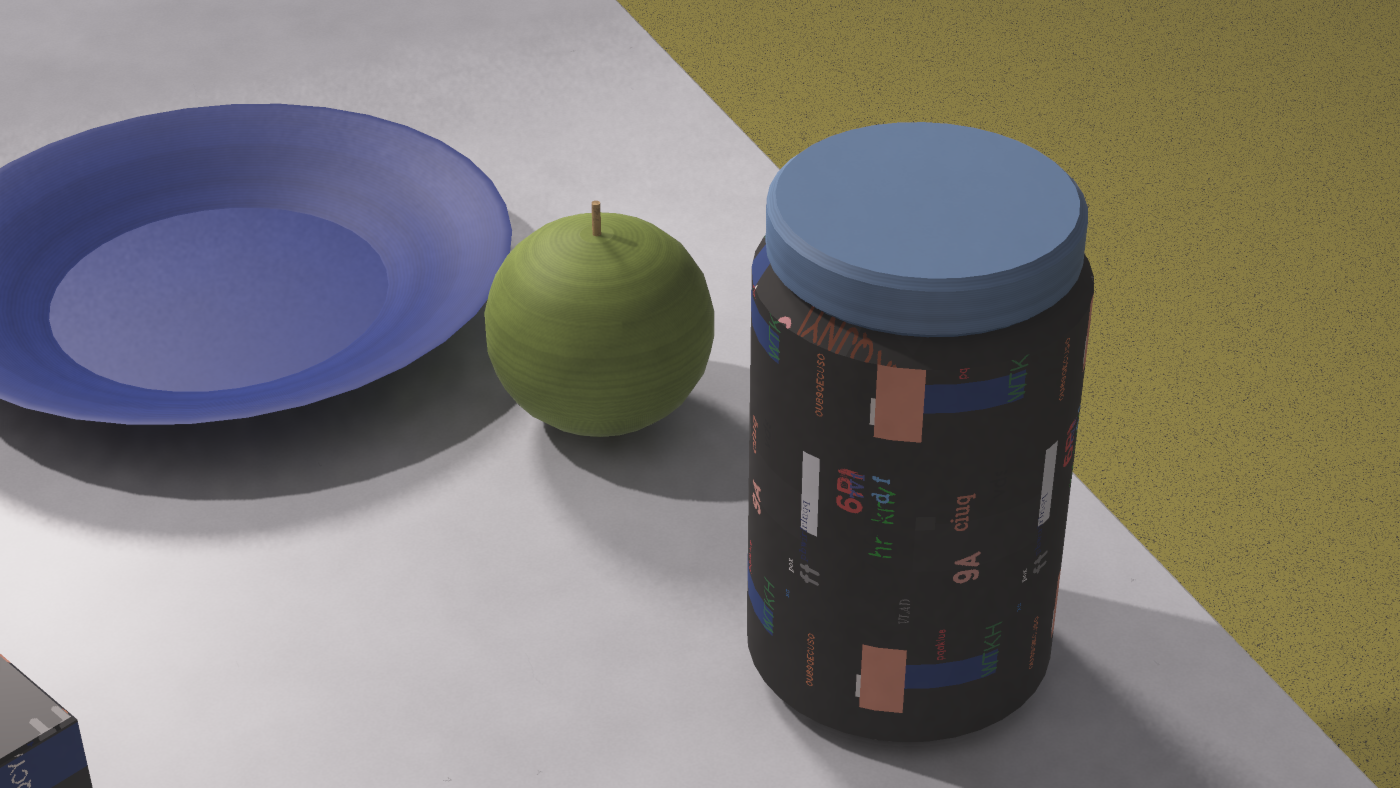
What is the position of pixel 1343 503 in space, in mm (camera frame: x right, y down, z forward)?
(509, 87, 1786)

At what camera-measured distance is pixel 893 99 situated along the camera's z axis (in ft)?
7.636

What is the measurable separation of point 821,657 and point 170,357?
24.9 cm

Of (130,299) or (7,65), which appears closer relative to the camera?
(130,299)

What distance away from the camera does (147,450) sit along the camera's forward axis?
2.142 feet

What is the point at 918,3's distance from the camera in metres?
2.507

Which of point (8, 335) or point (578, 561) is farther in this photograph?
point (8, 335)

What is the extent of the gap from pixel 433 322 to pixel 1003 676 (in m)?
0.221

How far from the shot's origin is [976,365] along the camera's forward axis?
0.484m

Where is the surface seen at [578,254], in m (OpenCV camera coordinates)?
(-0.034, -0.039, 0.626)

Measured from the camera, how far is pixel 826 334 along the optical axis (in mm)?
490

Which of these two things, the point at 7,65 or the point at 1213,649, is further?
the point at 7,65

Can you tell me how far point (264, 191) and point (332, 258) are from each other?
0.047 metres

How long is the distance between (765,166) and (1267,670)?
3.186ft

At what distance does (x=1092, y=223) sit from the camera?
6.986 ft

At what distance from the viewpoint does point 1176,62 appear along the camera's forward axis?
239.2cm

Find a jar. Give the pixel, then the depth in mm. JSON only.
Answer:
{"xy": [913, 426], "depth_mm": 492}

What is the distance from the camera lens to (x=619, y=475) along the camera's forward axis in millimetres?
643
